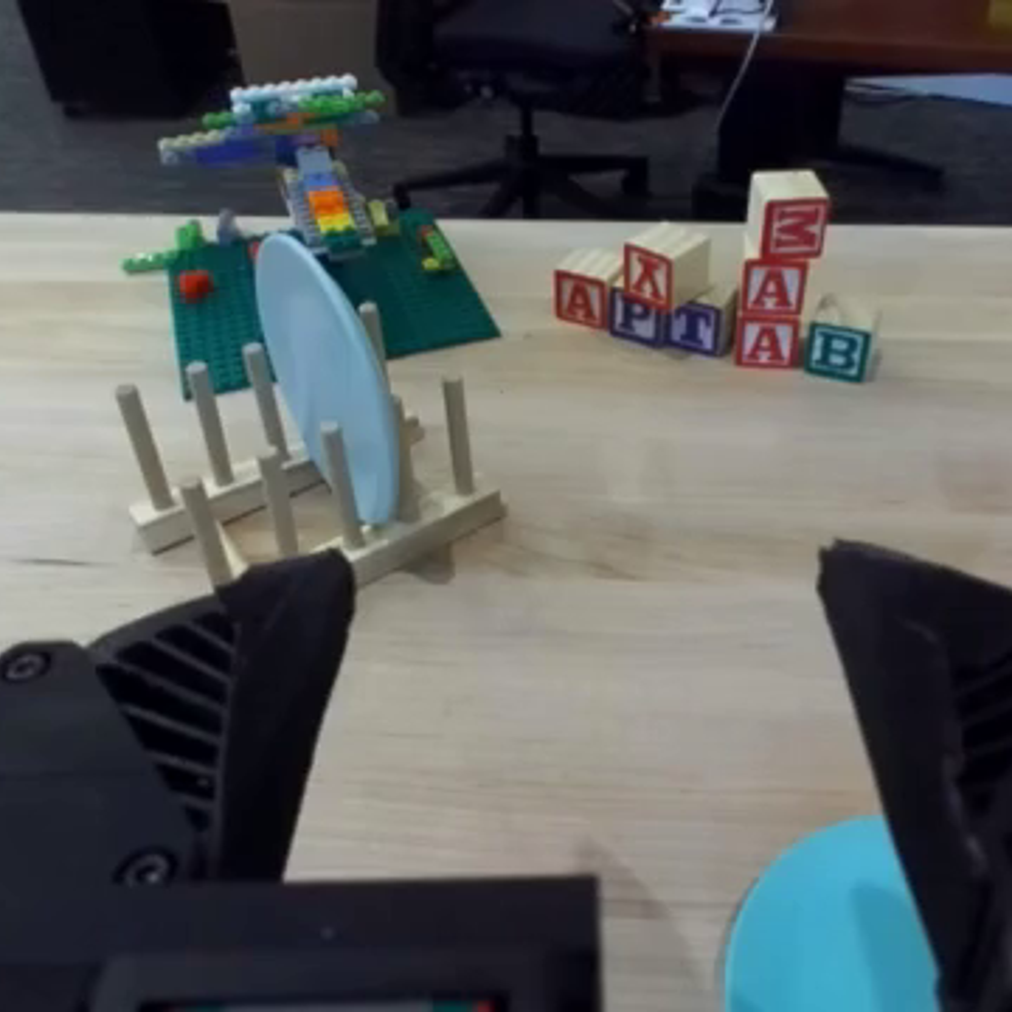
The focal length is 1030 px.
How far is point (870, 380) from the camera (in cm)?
50.3
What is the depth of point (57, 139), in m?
3.084
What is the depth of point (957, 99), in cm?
309.2
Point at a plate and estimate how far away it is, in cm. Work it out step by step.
Location: (316, 335)
Edges: (266, 239), (392, 512)
Size in the image = √((392 - 266)² + (512 - 239)²) = 301 px
Actual size ≈ 10.9 cm
Distance = focal length · actual size / size in the image = 1030 · 10.9 / 301 = 37.3 cm
